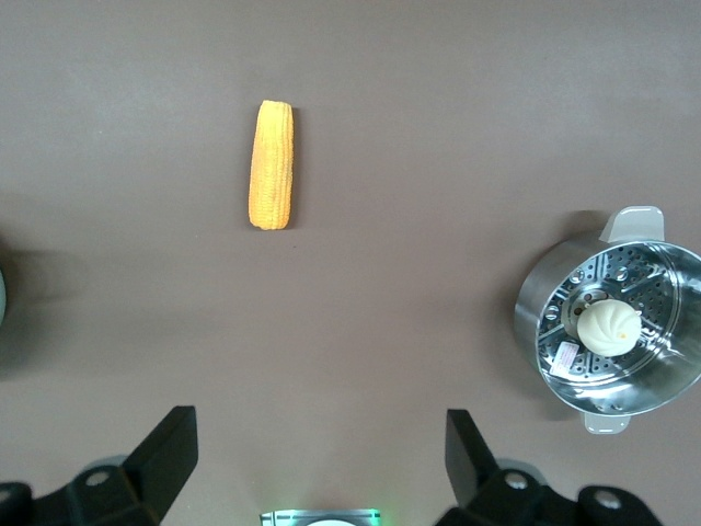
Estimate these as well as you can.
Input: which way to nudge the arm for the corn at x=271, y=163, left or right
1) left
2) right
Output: 1
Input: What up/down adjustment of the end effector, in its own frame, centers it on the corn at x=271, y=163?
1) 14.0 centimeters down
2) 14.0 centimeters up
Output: 2
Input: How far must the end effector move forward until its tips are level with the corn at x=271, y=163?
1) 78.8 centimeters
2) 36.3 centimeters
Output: 2
